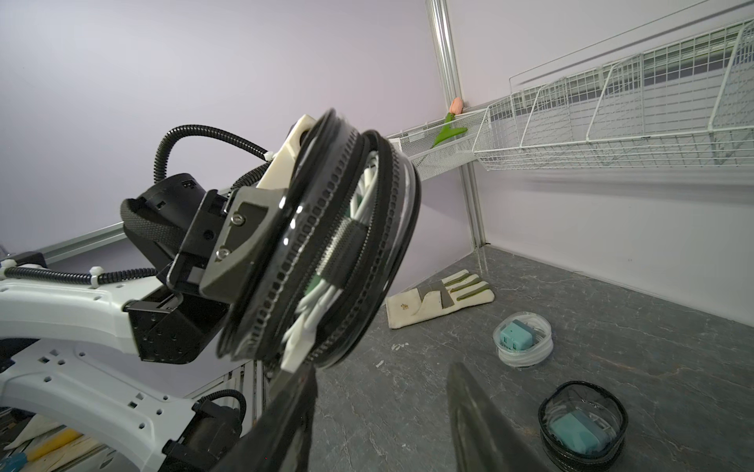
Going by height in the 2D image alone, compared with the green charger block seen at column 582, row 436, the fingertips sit higher.
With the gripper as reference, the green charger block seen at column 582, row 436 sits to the right.
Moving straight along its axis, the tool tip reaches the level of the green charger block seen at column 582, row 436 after 11.4 centimetres.
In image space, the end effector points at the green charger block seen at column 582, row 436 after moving down.
